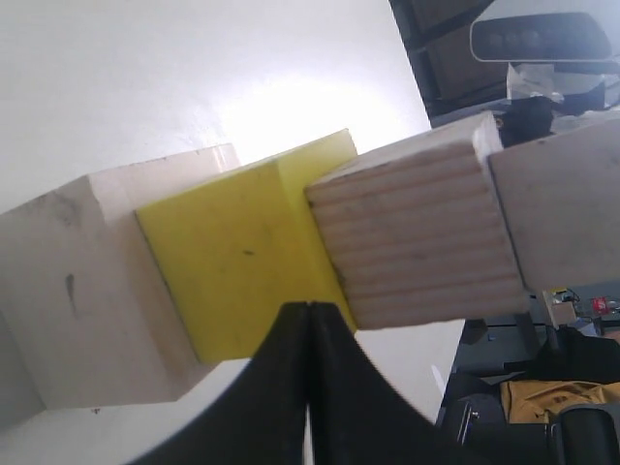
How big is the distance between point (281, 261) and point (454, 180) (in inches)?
2.23

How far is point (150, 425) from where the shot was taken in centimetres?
23.8

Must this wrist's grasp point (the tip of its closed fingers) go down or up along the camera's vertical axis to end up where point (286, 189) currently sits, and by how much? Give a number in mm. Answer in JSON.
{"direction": "up", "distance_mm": 38}

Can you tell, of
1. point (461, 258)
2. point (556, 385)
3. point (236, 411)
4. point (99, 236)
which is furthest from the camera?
point (556, 385)

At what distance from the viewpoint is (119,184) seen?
6.28 inches

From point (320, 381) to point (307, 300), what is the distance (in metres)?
0.06

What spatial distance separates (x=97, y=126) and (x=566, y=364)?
1.57 metres

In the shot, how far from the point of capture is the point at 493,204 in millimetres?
118

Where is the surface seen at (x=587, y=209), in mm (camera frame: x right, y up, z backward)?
(68, 0, -117)

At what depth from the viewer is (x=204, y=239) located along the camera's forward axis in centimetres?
15.3

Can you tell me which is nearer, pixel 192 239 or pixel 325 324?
pixel 325 324

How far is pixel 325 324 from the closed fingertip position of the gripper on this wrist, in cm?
2.0

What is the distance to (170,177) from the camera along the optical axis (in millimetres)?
181

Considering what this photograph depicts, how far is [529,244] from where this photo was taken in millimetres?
125

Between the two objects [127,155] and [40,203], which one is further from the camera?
[127,155]

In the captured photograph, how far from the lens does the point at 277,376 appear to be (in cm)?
8.1

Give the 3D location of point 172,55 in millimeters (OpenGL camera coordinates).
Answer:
(-91, 105, -323)

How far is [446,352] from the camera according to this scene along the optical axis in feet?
2.09

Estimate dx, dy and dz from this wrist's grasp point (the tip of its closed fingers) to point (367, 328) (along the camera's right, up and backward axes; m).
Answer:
(0.017, -0.005, -0.031)

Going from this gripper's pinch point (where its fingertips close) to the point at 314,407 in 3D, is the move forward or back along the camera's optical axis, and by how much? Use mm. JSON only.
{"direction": "back", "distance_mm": 25}

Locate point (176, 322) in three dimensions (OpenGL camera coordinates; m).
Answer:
(-0.046, -0.039, -0.168)

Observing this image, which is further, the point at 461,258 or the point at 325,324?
the point at 461,258

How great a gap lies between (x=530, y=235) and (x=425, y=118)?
77.9 centimetres

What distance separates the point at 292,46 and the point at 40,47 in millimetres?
280

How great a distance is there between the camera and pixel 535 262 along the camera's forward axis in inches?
4.95

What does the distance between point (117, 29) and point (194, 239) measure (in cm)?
19.3

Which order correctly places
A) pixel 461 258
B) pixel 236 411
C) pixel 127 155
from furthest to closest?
pixel 127 155 > pixel 461 258 > pixel 236 411
